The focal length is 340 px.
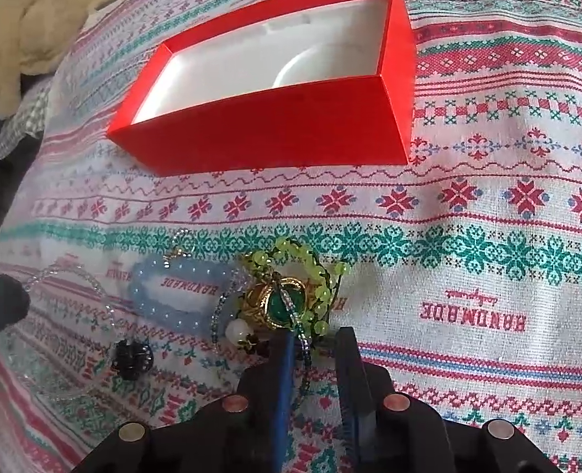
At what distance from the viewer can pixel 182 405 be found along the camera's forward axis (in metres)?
0.140

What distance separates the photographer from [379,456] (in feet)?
0.203

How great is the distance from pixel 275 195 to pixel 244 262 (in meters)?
0.040

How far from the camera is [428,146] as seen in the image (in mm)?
148

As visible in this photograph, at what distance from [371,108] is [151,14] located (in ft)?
1.487

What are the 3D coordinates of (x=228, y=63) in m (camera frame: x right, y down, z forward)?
(-0.040, -0.108, 0.191)

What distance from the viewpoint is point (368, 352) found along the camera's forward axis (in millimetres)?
119

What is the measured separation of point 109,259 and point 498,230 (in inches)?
9.17

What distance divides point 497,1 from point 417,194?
170 mm

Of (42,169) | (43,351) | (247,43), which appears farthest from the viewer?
(42,169)

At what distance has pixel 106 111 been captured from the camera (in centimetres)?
31.9

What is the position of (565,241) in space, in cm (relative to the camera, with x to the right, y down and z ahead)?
(10.3, 0.0, 9.8)

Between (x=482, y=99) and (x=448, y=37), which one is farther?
(x=448, y=37)

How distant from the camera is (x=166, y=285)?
0.180 m

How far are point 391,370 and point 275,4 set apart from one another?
0.203m

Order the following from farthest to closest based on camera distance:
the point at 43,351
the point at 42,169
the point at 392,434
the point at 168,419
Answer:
the point at 42,169 → the point at 43,351 → the point at 168,419 → the point at 392,434

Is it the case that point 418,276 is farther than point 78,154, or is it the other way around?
point 78,154

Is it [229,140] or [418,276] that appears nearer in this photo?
[418,276]

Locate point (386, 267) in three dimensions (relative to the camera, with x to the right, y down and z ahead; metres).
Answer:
(0.036, 0.012, 0.126)

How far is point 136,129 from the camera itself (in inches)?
6.89

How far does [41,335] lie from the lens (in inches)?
8.67

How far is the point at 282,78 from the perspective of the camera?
16.5 cm

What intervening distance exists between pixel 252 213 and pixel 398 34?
4.45 inches
